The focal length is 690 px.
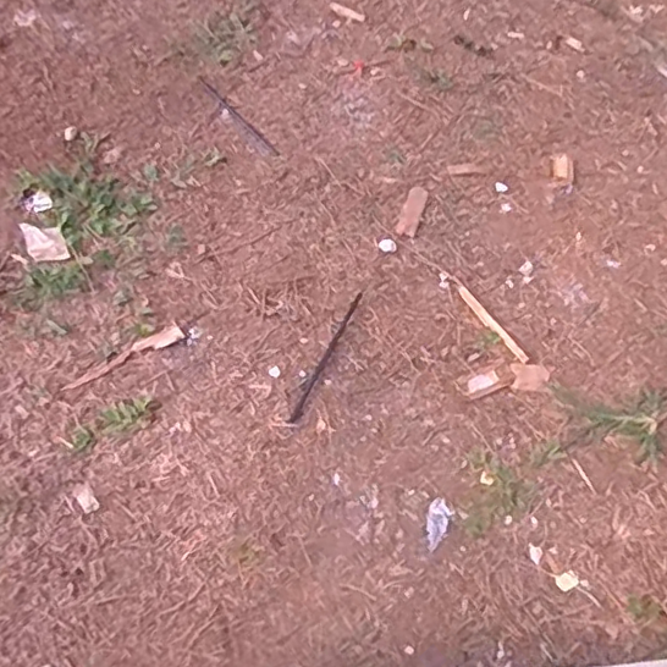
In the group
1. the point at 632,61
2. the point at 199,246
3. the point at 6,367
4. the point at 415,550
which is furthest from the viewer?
the point at 632,61

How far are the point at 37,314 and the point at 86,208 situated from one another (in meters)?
0.157

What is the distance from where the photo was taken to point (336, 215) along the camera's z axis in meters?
0.906

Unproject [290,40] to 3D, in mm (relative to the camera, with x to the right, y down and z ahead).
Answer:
(-67, -452, 1071)

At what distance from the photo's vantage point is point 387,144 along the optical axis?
3.211ft

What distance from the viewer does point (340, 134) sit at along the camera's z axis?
98.3cm

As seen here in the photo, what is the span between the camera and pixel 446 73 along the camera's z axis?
1053 millimetres

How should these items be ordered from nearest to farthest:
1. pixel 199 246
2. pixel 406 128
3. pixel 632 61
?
pixel 199 246
pixel 406 128
pixel 632 61

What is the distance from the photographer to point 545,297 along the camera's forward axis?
87.0 centimetres

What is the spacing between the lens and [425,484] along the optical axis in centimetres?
74.7

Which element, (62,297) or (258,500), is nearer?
(258,500)

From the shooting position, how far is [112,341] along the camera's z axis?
0.811 meters

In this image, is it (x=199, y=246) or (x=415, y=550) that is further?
(x=199, y=246)

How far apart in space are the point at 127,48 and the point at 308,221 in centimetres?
40.6

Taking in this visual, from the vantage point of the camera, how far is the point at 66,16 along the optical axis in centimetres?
103.2

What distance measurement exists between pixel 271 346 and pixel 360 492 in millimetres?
201

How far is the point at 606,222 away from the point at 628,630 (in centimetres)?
51.0

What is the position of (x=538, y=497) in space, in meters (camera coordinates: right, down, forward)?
(0.221, 0.177, 0.747)

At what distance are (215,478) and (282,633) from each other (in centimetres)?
16.8

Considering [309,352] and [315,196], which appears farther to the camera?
[315,196]

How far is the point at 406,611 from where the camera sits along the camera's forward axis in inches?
26.74

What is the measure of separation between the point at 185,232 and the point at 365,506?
1.361 ft

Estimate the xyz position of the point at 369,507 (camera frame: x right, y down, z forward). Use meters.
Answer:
(0.038, 0.184, 0.731)
